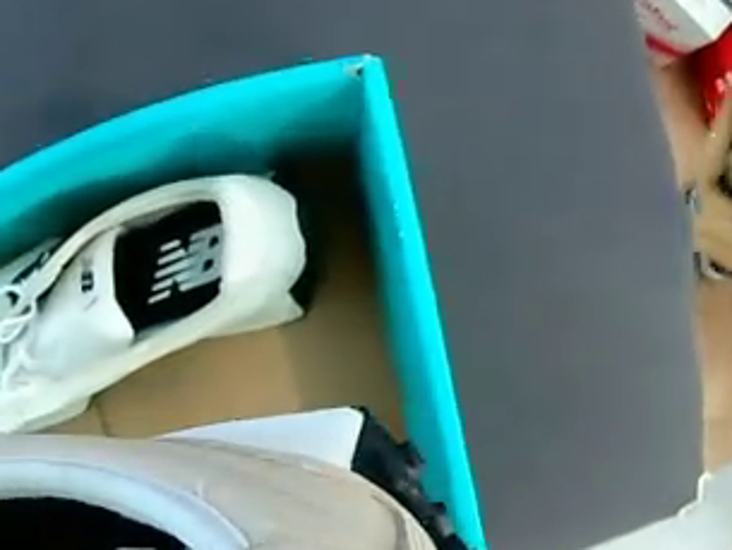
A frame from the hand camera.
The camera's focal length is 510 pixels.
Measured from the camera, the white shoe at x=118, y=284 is 23 centimeters away.
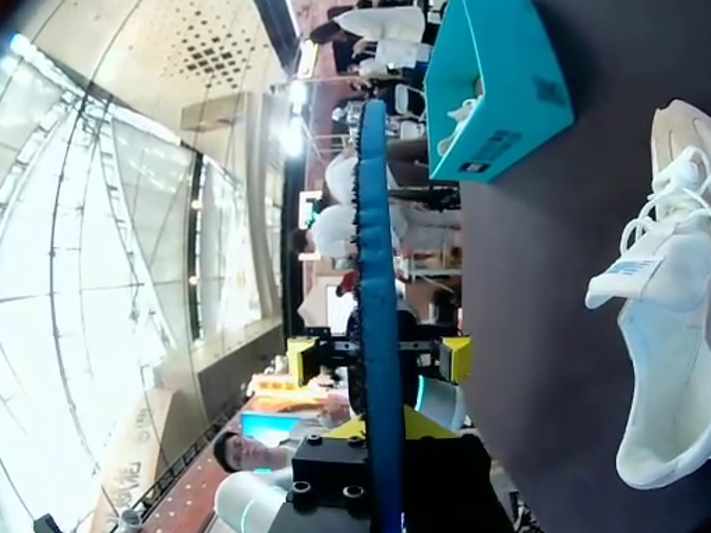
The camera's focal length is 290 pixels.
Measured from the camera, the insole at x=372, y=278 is 8 centimeters away.
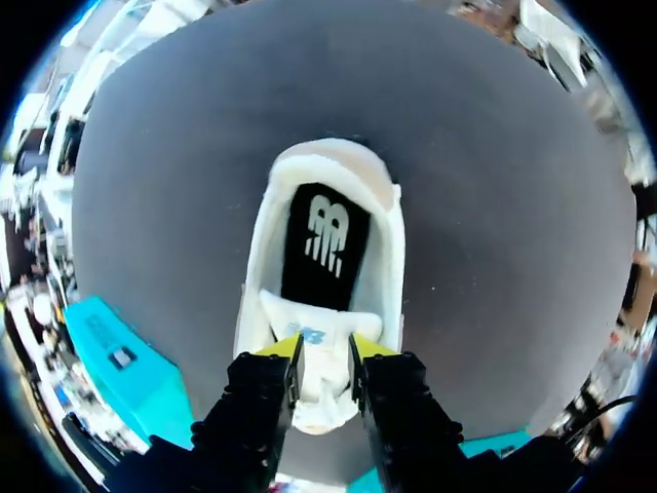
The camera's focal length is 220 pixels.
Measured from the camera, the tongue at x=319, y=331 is 11 centimeters away.
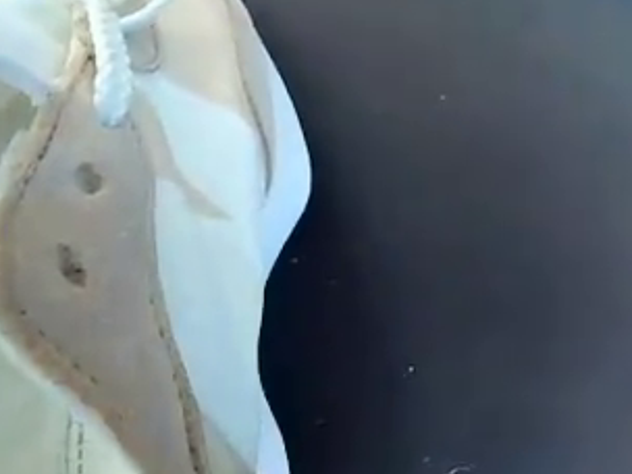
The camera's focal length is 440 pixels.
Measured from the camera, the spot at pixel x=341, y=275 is 16 centimeters away.
